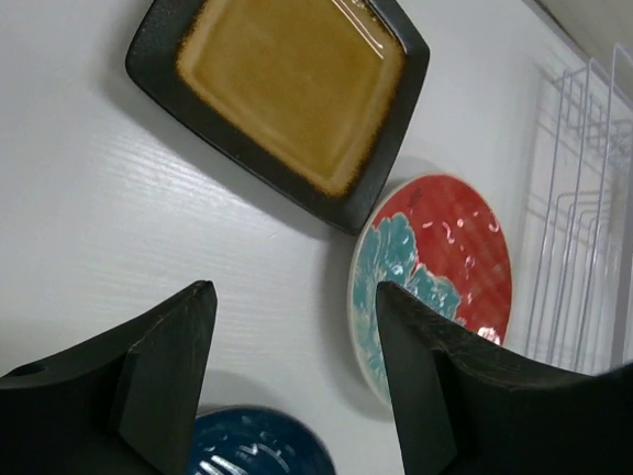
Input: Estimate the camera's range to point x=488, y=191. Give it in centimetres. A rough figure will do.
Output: 46 centimetres.
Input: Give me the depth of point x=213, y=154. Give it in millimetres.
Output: 279 millimetres.
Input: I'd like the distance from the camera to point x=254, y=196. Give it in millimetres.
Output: 296 millimetres.
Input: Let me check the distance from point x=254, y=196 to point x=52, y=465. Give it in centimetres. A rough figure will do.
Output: 24 centimetres.
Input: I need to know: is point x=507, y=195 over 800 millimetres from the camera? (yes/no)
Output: No.
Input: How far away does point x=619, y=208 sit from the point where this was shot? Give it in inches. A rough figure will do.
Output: 26 inches.
